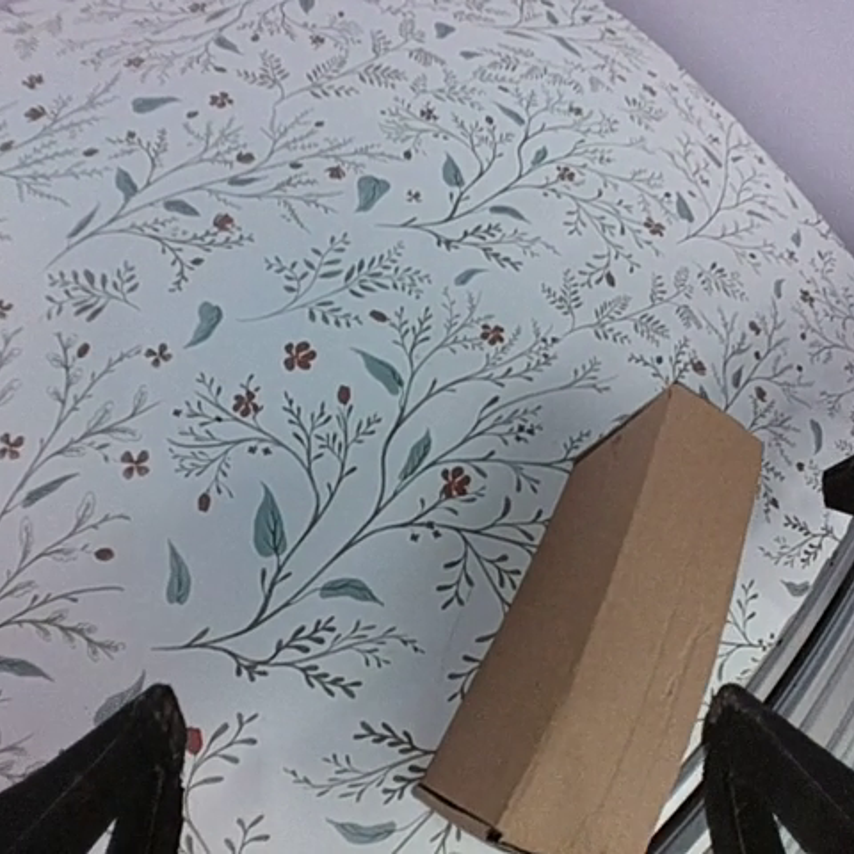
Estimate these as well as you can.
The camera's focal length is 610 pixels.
Q: Judging by the photo, is the box located at x=557, y=760 left of the gripper fingertips or right of them?
A: right
Q: which direction does the white floral-printed table cover located at x=273, y=294 have to move sideways to be centered in the pic?
A: right
Q: Where is the white floral-printed table cover located at x=273, y=294 vertically in the frame compared to the box located at x=557, y=760, up or down?
A: up
